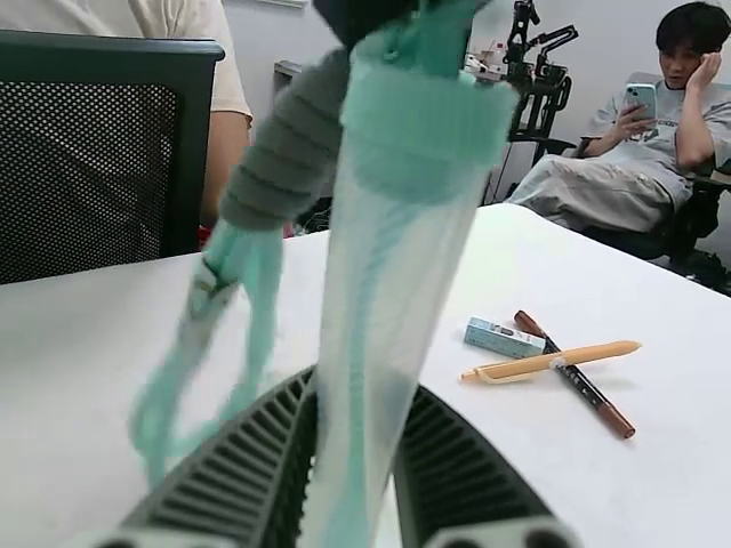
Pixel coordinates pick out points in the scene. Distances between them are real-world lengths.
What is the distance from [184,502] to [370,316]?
4.4cm

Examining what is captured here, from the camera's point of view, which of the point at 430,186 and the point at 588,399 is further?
the point at 588,399

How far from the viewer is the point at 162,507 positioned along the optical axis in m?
0.084

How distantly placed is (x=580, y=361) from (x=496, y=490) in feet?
1.162

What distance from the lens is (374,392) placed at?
0.336 feet

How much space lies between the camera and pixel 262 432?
0.102m

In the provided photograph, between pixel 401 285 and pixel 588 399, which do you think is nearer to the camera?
pixel 401 285

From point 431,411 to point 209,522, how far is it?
0.164 feet

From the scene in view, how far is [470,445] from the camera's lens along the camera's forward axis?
101mm

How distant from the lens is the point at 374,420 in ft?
0.346

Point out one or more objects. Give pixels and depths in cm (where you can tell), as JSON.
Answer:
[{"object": "loose mint strap", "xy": [171, 378]}, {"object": "brown pen", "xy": [578, 380]}, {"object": "small pale blue box", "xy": [501, 336]}, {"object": "mint see-through pouch", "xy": [399, 250]}, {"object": "yellow pen", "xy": [553, 363], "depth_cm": 40.2}]

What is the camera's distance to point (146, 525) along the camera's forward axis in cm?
8.1

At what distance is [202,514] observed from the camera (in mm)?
84

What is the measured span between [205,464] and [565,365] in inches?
14.41

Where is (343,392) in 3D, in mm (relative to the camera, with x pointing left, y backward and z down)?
(2, -104, 25)

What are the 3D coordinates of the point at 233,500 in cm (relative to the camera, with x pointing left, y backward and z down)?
(2.0, -8.7, 3.9)

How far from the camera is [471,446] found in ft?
0.330
